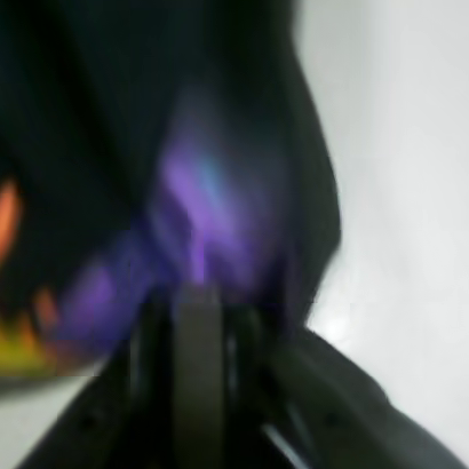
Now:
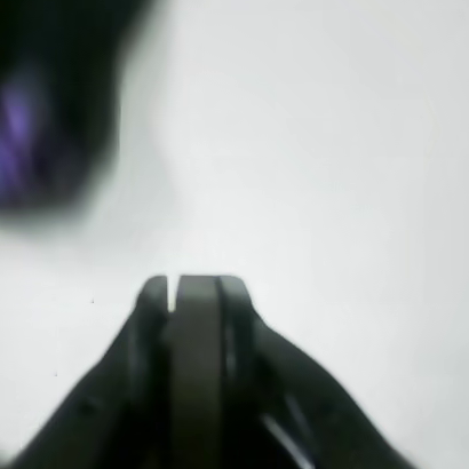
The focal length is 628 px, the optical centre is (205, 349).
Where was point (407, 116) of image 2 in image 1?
out of view
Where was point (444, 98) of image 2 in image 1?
out of view
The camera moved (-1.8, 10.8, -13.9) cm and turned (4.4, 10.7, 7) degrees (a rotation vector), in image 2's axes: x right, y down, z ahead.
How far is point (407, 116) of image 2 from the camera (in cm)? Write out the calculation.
Match in image 1: out of view, so can't triangulate
Depth ≈ 28.9 cm
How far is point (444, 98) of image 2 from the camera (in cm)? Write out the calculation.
Match in image 1: out of view, so can't triangulate
Depth ≈ 28.6 cm
